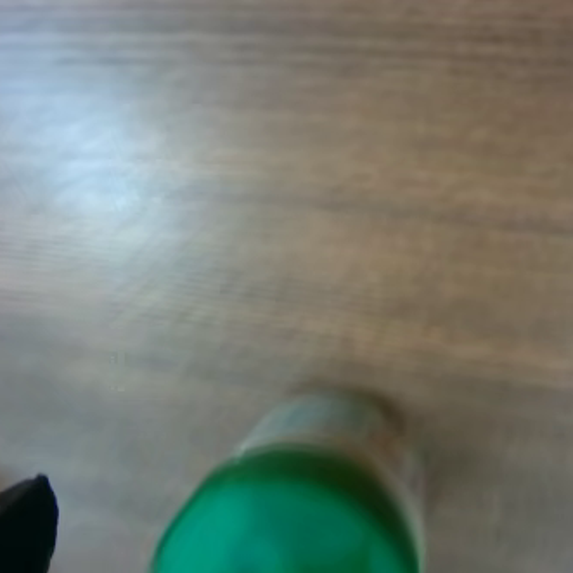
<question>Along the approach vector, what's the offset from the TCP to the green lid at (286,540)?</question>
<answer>~2.0 cm</answer>
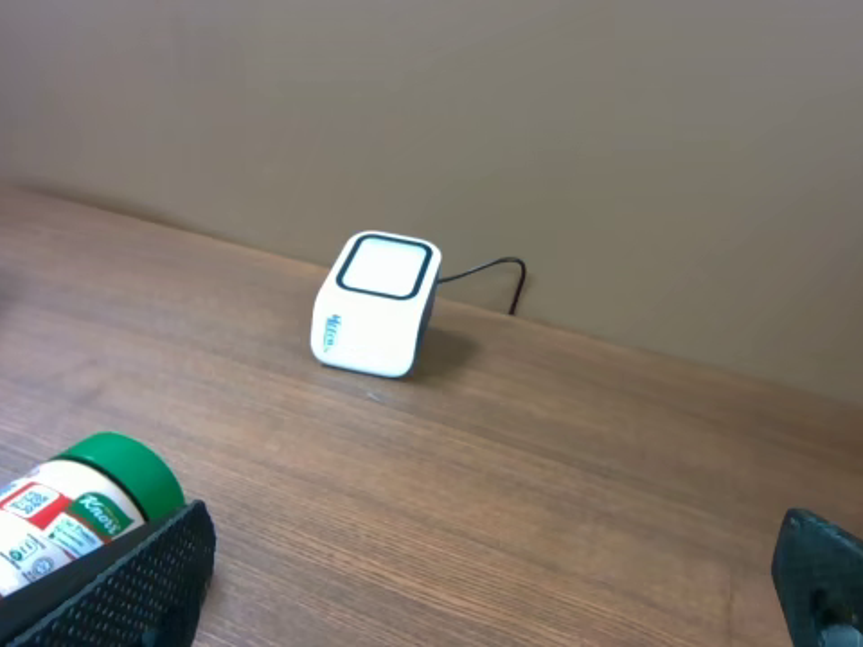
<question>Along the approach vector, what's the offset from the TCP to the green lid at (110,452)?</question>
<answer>~15.0 cm</answer>
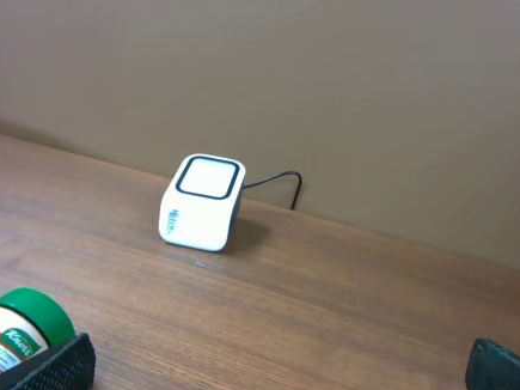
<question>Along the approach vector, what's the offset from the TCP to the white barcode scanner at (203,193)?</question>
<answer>~39.0 cm</answer>
